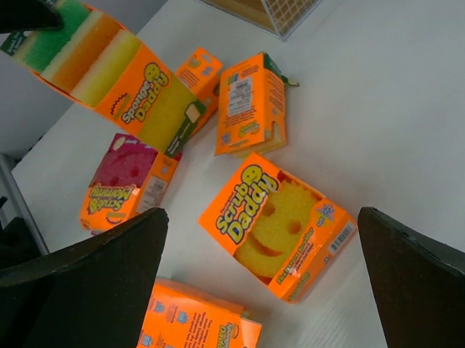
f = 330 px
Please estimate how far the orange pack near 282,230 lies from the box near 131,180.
About 22.7 cm.
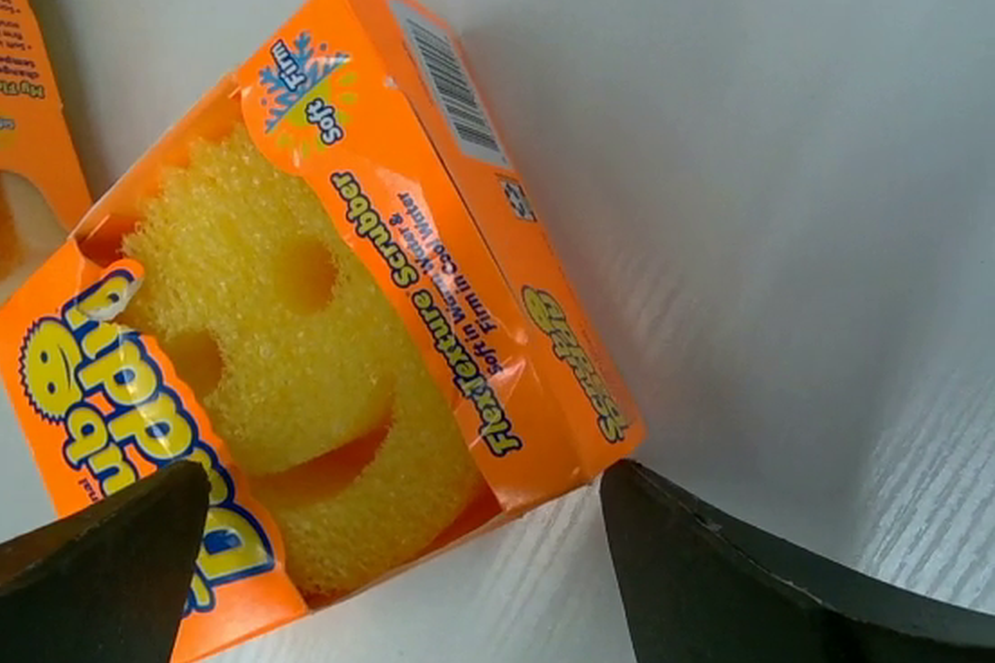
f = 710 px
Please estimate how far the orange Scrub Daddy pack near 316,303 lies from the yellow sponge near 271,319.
About 1.1 cm.
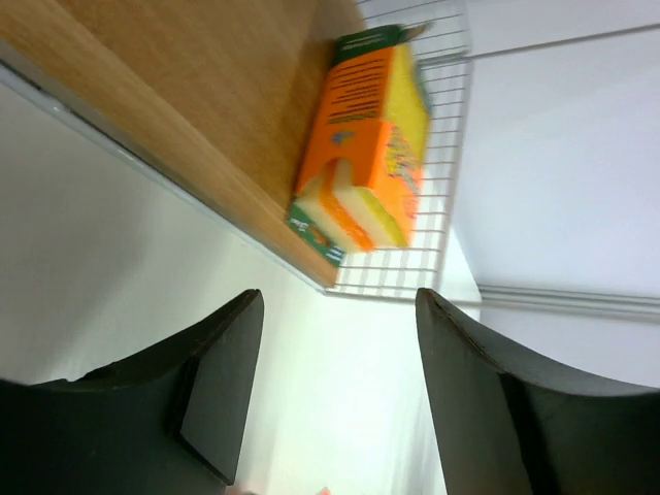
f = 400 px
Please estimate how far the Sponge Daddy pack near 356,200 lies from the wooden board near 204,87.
About 8.8 cm.
